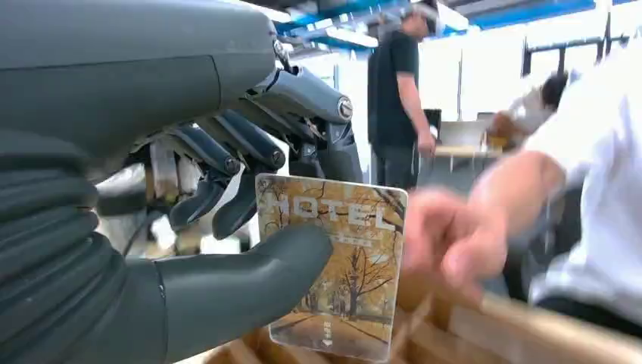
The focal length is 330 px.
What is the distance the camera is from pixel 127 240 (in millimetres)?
578

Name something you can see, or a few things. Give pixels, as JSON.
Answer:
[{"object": "card", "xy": [333, 265]}]

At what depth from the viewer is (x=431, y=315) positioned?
0.628 feet
